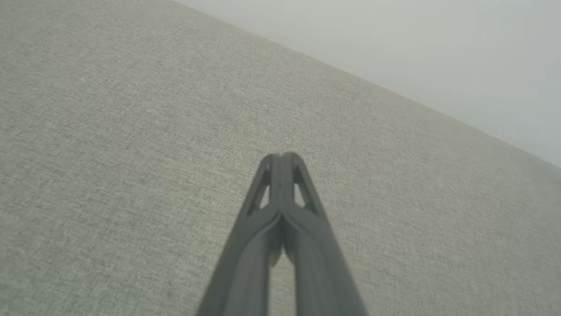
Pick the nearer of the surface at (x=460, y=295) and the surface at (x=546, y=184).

The surface at (x=460, y=295)

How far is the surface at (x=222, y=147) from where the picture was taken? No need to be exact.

26 centimeters

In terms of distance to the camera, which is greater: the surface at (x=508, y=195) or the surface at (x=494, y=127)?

The surface at (x=494, y=127)

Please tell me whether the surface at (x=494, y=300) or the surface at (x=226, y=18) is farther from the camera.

The surface at (x=226, y=18)

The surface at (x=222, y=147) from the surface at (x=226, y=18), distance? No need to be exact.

47 centimeters

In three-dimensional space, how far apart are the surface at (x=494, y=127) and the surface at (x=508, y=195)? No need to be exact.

40 centimeters

